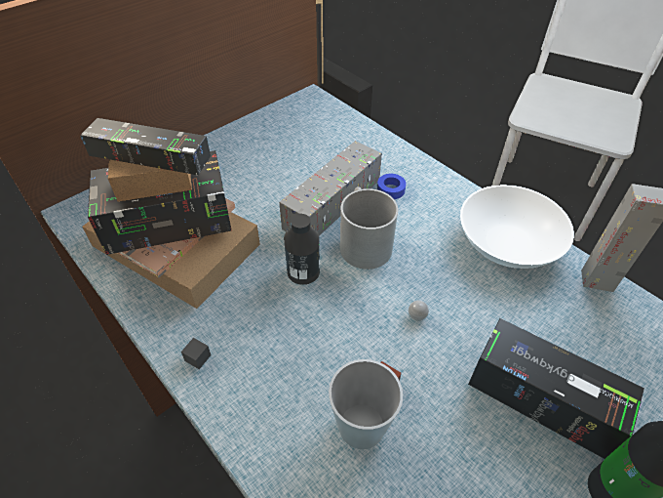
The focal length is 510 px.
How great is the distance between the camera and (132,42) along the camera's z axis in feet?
2.885

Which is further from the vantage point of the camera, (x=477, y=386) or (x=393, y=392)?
(x=477, y=386)

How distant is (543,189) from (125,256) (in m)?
2.019

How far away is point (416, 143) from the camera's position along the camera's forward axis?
8.382 feet

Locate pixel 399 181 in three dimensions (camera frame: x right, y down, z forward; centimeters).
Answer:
(13.1, -13.1, 98.0)

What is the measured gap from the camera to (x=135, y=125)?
2.410 ft

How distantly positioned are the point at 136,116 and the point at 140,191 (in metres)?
0.293

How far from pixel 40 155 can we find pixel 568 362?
0.898 m

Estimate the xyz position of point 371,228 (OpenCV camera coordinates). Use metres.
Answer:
(0.062, -0.031, 0.785)

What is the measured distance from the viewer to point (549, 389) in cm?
63.6

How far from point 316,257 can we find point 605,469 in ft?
1.534

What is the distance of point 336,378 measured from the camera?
24.70 inches

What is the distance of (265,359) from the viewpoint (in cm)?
74.7

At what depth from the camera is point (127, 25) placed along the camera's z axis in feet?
2.813

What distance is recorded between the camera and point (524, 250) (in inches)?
34.75

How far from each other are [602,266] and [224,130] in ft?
2.571

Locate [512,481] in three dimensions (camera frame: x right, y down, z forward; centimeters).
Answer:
(22.5, 28.9, 63.8)

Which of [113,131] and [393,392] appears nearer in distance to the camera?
[393,392]

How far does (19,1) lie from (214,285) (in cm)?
50.6

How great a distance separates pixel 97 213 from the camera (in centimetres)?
73.4
